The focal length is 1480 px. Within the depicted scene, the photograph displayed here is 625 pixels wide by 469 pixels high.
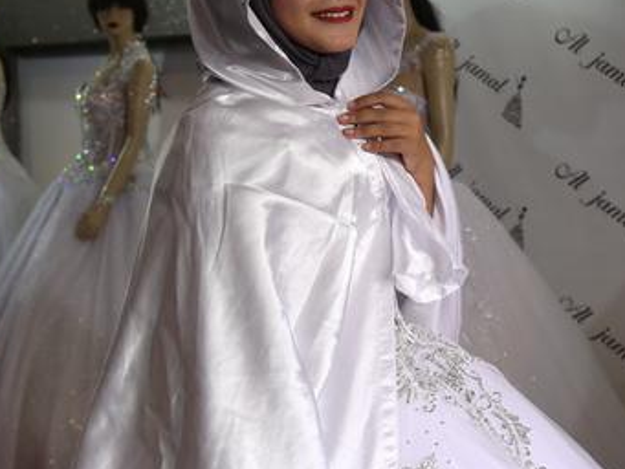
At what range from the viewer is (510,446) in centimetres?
204

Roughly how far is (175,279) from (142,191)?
349 cm

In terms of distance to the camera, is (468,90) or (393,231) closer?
(393,231)

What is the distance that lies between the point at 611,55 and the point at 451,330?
3381mm

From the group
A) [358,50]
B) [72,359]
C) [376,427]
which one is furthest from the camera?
[72,359]

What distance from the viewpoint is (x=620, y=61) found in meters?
5.39

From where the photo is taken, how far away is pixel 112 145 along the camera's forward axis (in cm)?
544

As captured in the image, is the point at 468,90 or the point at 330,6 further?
the point at 468,90

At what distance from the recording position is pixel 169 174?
78.3 inches

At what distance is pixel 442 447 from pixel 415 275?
0.27 metres

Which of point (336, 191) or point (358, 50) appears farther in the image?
point (358, 50)

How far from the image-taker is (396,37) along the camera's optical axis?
2.35 metres

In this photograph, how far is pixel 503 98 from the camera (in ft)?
19.2

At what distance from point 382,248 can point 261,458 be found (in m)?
0.37

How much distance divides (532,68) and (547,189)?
1.56ft

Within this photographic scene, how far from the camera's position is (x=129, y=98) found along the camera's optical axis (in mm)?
5350

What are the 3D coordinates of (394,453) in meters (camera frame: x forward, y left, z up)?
(1.90, -0.11, -0.28)

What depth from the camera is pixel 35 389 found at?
16.7 ft

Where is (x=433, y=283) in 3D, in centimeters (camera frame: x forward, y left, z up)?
(213, -17, -7)

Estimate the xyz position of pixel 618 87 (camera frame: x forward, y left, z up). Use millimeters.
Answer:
(5392, -1122, 541)

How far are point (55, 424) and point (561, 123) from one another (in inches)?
86.4

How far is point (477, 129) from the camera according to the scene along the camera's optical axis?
5.94 m

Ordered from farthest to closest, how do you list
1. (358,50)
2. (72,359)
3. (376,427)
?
(72,359) → (358,50) → (376,427)
